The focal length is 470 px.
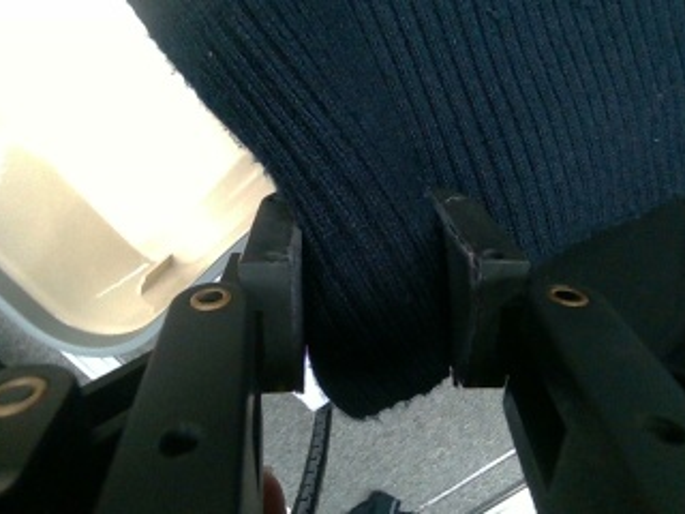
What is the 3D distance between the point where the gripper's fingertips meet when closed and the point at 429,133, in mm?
30

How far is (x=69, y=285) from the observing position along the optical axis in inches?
8.08

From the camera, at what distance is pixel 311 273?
0.096m

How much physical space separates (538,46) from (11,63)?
0.223 m

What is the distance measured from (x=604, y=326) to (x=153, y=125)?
0.211 m

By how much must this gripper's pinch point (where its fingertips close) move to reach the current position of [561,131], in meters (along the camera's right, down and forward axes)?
(0.053, -0.028, 0.014)

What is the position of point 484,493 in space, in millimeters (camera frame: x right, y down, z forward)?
(339, 565, 1103)

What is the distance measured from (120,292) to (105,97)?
92 millimetres

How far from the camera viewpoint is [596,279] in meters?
0.332

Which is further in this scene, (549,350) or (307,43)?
(307,43)

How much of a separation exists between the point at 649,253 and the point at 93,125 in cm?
36.4

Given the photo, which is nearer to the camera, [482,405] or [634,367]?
[634,367]

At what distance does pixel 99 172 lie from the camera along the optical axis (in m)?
0.223

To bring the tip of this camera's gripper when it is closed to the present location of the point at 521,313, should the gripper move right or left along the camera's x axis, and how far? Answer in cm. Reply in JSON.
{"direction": "right", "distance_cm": 2.6}

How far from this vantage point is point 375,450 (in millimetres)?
1066

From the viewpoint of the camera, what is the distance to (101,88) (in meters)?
0.214

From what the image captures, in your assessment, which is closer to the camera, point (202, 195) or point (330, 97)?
point (330, 97)

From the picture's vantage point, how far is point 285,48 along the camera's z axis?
3.70 inches

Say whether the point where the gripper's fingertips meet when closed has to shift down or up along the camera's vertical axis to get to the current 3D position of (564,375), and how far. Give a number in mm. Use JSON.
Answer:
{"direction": "down", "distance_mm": 21}

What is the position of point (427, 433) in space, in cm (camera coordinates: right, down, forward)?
(19.2, 40.2, 105.5)

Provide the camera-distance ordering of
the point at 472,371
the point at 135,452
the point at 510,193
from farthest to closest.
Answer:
the point at 510,193, the point at 472,371, the point at 135,452

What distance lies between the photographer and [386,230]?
0.319 ft

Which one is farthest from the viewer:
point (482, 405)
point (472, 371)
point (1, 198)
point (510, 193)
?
point (482, 405)

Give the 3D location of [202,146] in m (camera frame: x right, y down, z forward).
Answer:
(-0.067, -0.053, 0.223)

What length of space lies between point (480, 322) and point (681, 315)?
0.341 metres

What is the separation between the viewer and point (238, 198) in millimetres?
228

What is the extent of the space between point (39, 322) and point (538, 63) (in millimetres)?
189
